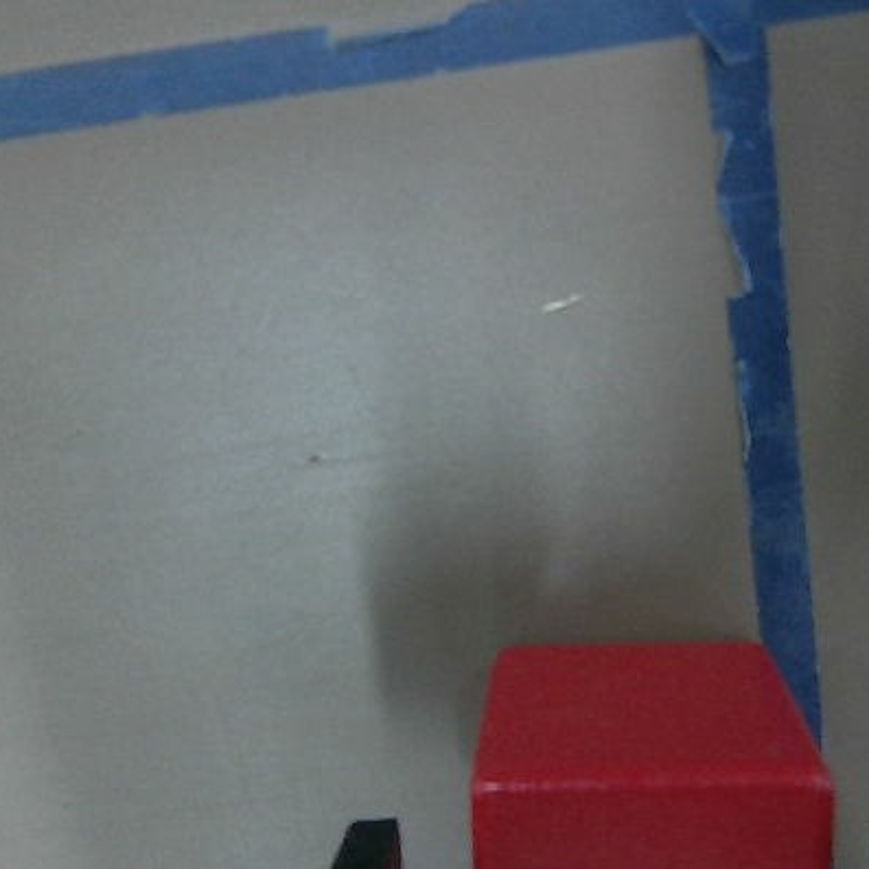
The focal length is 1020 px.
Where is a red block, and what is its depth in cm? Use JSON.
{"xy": [653, 786], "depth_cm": 13.4}
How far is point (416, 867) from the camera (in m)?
0.194
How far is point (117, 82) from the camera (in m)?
0.163
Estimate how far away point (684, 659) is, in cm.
17.3
